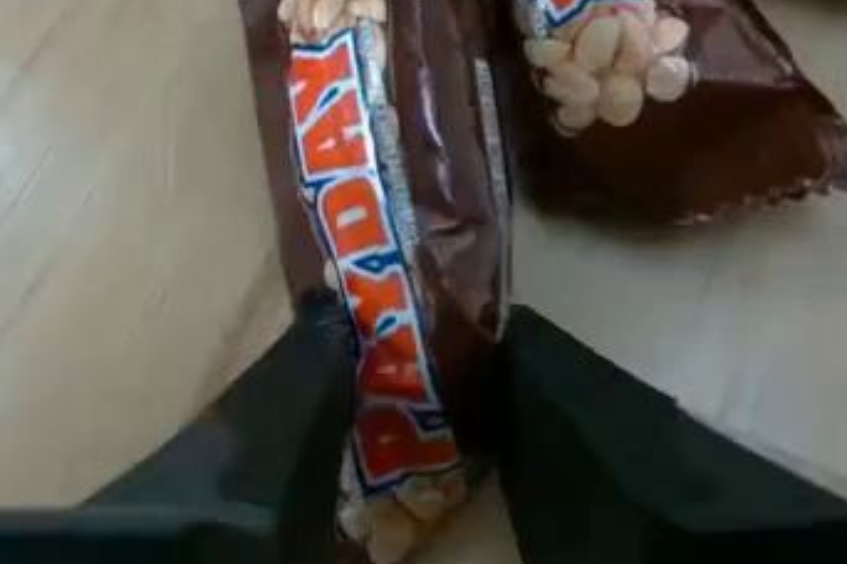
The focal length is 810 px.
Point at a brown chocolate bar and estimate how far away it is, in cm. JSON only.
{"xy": [367, 25], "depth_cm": 9.0}
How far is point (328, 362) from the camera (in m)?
0.08
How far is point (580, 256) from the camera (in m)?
0.10
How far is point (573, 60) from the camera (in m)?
0.09
